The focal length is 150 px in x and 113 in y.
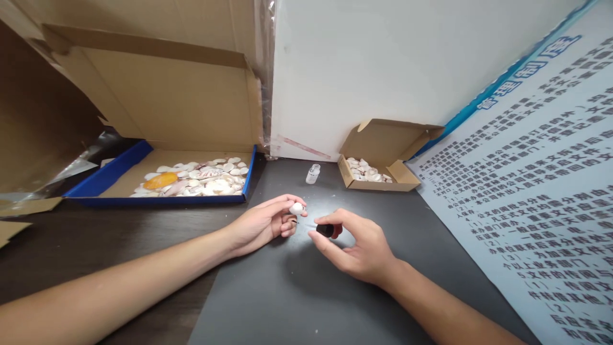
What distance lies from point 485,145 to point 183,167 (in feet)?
2.007

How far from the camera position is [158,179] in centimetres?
29.2

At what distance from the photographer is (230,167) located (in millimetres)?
357

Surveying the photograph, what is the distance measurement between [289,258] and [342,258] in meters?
0.103

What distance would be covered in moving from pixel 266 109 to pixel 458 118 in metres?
0.418

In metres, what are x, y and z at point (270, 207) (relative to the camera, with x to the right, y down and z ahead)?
(-0.046, 0.071, 0.218)

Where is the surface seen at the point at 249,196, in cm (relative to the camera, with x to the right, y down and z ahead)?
(-11.1, 7.0, 31.5)

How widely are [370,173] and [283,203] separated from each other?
0.271 meters

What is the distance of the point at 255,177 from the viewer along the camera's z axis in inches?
14.05

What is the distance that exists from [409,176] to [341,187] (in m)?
0.185

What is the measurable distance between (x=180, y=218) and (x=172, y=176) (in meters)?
0.114

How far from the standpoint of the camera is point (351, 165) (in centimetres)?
39.2

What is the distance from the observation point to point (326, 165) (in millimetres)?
439

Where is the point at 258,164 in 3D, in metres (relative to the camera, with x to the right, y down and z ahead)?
(-0.115, -0.023, 0.399)

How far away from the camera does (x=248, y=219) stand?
0.204 meters

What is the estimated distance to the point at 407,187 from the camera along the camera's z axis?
0.378 meters

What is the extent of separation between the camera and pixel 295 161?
431 millimetres

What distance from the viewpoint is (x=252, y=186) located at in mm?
336
